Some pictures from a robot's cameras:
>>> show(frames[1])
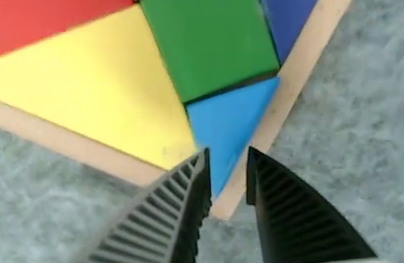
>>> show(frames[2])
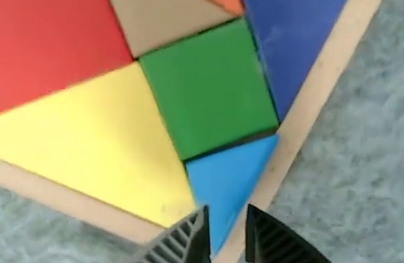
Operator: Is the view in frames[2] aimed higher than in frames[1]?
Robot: yes
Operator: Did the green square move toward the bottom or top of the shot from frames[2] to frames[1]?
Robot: top
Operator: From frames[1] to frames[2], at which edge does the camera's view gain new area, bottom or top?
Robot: top
